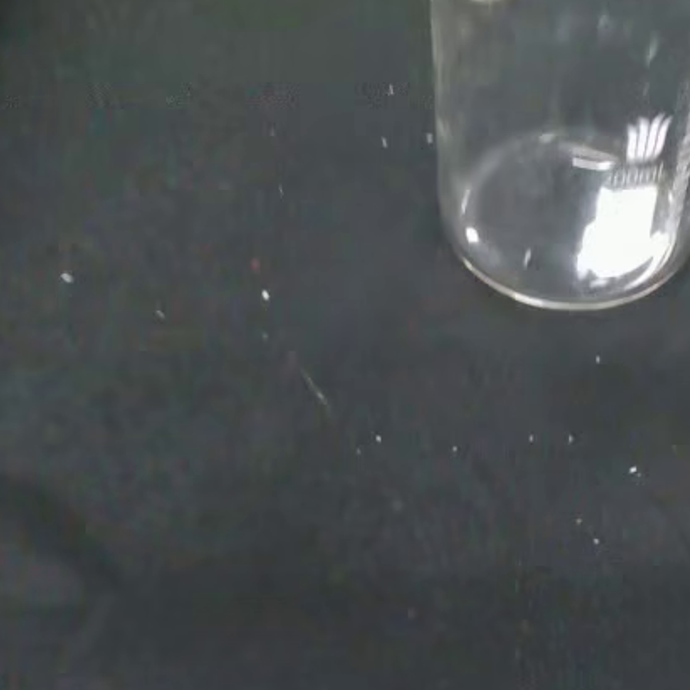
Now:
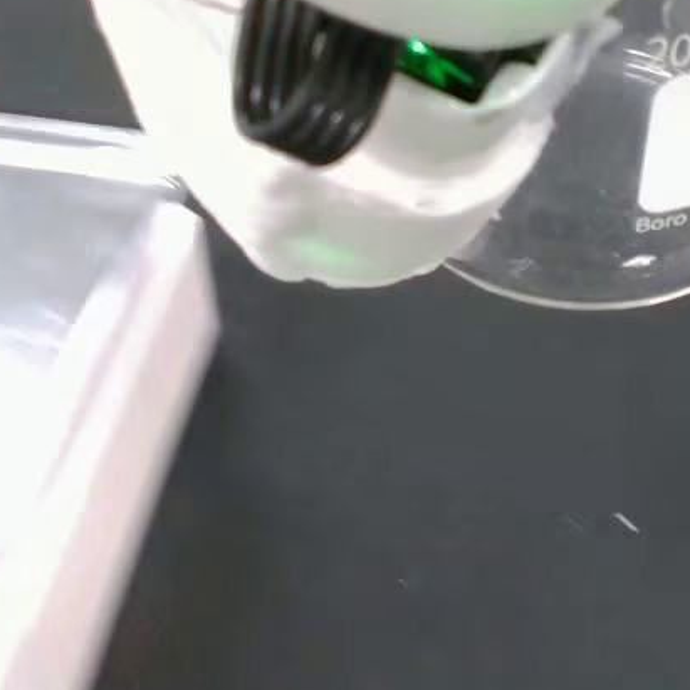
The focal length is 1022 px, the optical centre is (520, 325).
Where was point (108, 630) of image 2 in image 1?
out of view
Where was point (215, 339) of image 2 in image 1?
out of view
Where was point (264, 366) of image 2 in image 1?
out of view
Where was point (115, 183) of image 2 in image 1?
out of view
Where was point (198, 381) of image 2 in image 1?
out of view
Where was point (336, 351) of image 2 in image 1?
out of view
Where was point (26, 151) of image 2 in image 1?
out of view
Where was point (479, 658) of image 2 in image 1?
[253, 45]
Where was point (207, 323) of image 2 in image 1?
out of view
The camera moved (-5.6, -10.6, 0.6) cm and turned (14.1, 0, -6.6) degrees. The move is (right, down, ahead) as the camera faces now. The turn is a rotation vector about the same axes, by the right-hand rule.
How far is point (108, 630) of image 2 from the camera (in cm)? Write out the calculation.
Match in image 1: out of view, so can't triangulate
Depth by eye: about 27.4 cm
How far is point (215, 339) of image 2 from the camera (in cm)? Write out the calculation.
Match in image 1: out of view, so can't triangulate
Depth by eye: about 36.3 cm
